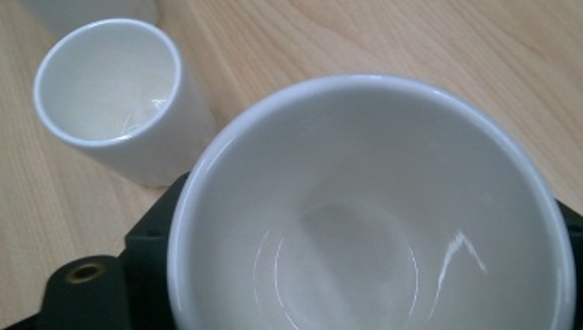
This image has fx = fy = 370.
Q1. Not the pixel distance, the real one: how far is the spot at pixel column 217, row 78 from the spot at pixel column 19, row 83 (mm)? Just the number.
A1. 124

Q2. i need the depth for the spot at pixel column 327, row 52
Give it in mm. Just the number.
A2. 238

Q3. The spot at pixel column 122, row 146 to the spot at pixel column 4, row 244, how far (mm)? Just the number.
A3. 114

Q4. please estimate depth for the spot at pixel column 207, row 117
Give it in mm. Just the number.
A4. 198

Q5. how far behind the spot at pixel column 171, row 76, depth-wise, is the spot at pixel column 19, row 83 (mm)? Just the number.
A5. 56

Q6. What's the distance from my viewpoint to the spot at pixel column 4, row 244 (mm)? Just the number.
A6. 208

